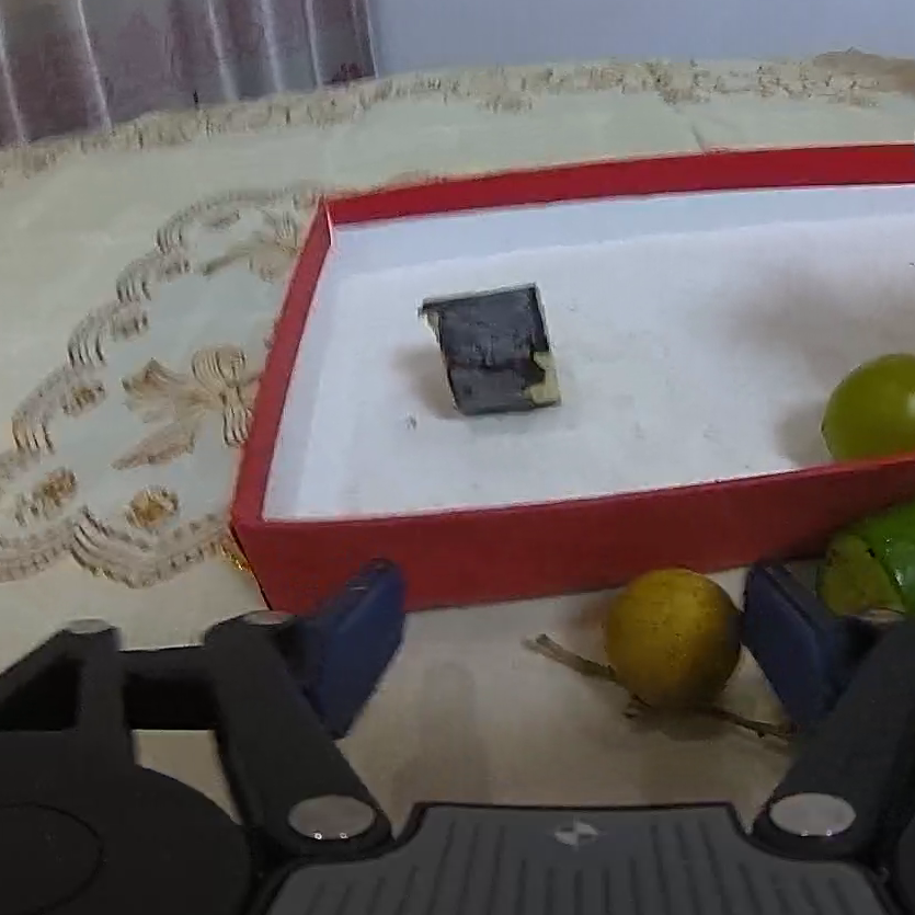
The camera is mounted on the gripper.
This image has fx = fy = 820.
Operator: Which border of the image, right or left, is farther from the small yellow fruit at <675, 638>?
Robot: left
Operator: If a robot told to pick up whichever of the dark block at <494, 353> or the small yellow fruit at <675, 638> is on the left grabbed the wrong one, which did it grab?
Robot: the small yellow fruit
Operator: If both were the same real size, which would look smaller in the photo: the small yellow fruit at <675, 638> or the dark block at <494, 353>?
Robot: the dark block
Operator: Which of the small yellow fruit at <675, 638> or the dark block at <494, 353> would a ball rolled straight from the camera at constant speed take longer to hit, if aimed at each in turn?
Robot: the dark block
